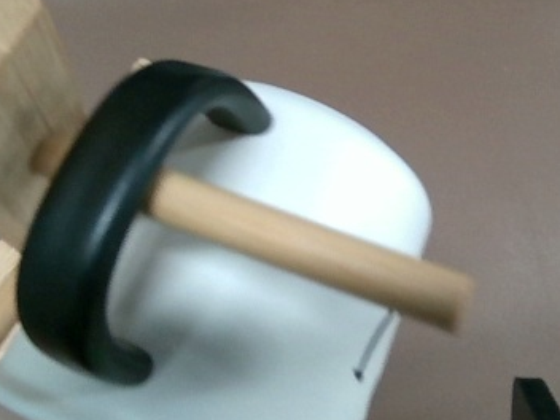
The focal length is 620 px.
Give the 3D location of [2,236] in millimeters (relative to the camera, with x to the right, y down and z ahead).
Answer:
(-58, 5, 141)

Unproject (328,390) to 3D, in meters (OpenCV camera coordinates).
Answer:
(0.010, 0.038, 0.131)

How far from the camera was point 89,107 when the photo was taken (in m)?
0.446

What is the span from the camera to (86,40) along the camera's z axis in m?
0.457

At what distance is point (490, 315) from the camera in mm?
448

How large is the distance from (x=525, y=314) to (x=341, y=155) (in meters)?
0.375

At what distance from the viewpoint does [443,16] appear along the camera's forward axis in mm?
505

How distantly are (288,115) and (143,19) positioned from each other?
37.0 cm

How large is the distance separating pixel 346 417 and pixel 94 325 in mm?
62

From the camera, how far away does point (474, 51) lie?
1.646ft

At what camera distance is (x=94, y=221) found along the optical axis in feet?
0.316

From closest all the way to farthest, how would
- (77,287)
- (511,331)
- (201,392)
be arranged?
1. (77,287)
2. (201,392)
3. (511,331)

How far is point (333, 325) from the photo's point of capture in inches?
5.10

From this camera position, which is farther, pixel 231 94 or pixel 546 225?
pixel 546 225

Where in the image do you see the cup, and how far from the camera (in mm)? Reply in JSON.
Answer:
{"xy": [221, 315], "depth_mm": 123}

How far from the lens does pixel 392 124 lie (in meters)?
0.475

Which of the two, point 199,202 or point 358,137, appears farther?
point 358,137

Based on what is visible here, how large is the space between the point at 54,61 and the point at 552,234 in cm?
44.7
